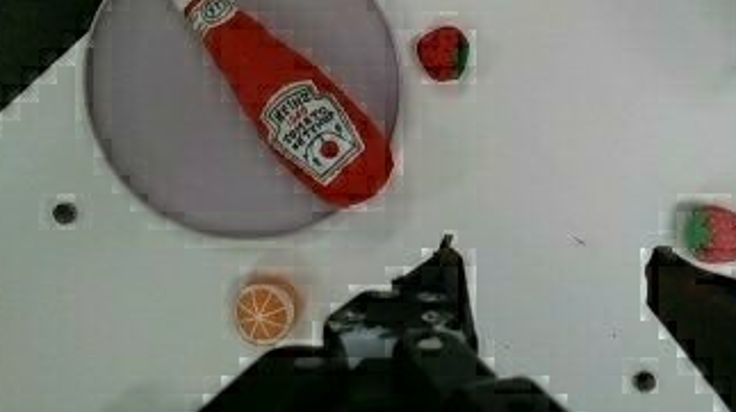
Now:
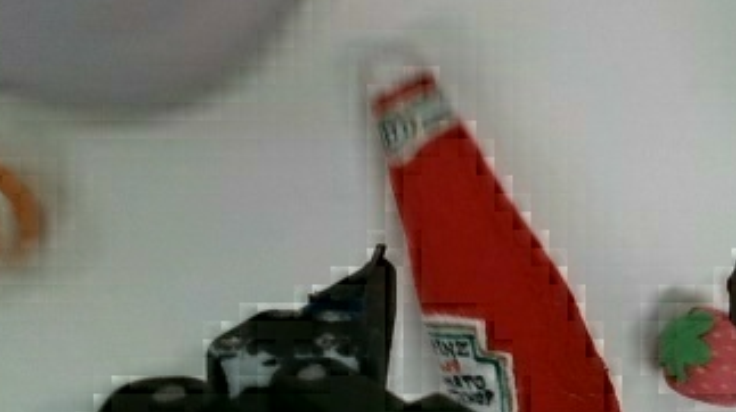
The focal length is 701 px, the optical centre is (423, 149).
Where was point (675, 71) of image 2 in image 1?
[452, 13]
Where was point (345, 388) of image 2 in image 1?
on the gripper
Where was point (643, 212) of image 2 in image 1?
[465, 94]
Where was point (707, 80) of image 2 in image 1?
[470, 11]
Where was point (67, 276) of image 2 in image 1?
[175, 252]
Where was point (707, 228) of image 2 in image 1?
[501, 88]
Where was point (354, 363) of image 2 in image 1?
on the gripper
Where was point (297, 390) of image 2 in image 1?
on the gripper
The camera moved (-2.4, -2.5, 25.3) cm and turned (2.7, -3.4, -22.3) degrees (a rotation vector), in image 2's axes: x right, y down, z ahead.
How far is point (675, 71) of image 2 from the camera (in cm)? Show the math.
In image 1: (452, 13)
Lens distortion: small
Without the rotation = (452, 13) rotated by (-2.7, 3.4, 22.3) degrees = (536, 75)
Shift in x = 536 - 675 = -139 px
Pixels from centre = 536 - 423 = 113 px
Depth = (focal length · move right - pixels from centre · move ahead) / shift = (701 · (-2.4) - 113 · 25.3) / (-139) = (-1682.4 - 2858.9) / (-139) = -4541.3 / (-139) = 32.7 cm
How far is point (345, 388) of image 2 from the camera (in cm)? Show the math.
In image 1: it moves with the camera, so can't triangulate
Estimated depth ≈ 9.6 cm
